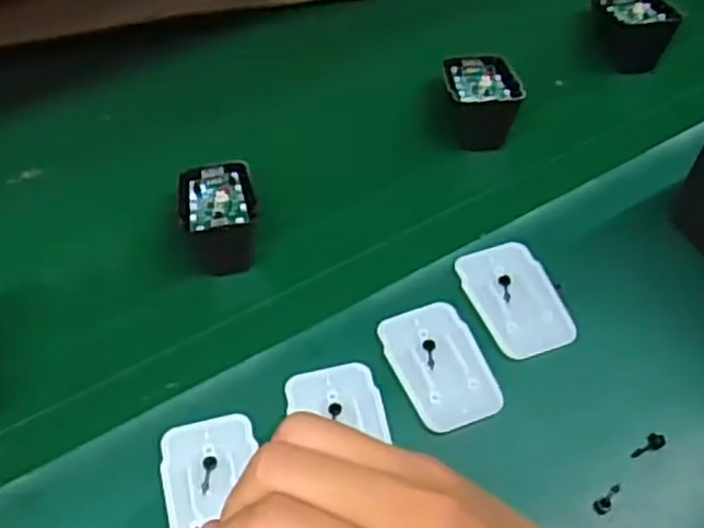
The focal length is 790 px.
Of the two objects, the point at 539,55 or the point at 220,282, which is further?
the point at 539,55

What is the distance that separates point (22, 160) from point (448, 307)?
0.291 meters

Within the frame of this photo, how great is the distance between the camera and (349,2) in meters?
0.596

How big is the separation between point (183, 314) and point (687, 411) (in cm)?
26.7

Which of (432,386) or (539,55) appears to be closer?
(432,386)

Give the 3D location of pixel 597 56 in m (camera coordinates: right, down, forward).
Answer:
(0.176, -0.149, 0.571)

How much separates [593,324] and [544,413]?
57mm

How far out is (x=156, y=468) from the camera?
367 mm

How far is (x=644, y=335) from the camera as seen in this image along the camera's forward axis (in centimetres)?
41.1

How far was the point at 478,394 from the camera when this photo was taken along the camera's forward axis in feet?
1.273

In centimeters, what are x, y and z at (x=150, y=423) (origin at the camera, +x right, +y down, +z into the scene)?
(-9.9, 7.9, 38.5)

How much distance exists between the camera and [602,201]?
464mm

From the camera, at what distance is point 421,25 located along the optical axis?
1.885 ft

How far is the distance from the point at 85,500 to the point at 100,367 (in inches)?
2.97

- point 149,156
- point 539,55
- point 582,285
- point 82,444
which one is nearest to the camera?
point 82,444

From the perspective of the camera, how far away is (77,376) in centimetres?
40.9

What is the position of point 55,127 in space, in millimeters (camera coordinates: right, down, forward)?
(-198, -91, 520)

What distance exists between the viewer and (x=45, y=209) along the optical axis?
1.585 feet

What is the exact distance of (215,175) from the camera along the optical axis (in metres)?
0.463

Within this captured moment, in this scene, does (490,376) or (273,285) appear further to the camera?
(273,285)

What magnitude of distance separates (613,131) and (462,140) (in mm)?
99

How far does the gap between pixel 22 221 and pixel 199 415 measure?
18.6cm

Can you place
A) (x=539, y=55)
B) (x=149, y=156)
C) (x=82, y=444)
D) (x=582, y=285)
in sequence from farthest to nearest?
(x=539, y=55), (x=149, y=156), (x=582, y=285), (x=82, y=444)
